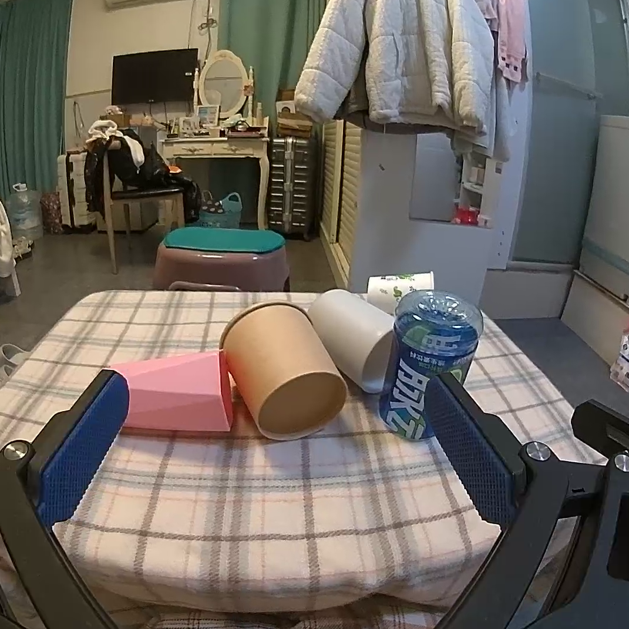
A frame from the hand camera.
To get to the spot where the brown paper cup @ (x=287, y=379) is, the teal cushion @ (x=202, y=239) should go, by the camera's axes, 19.8 centimetres to the right, 15.7 centimetres down and 68.9 centimetres back.
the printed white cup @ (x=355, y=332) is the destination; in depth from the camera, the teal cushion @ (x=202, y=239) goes closer
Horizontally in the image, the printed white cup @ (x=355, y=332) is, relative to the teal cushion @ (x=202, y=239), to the right.
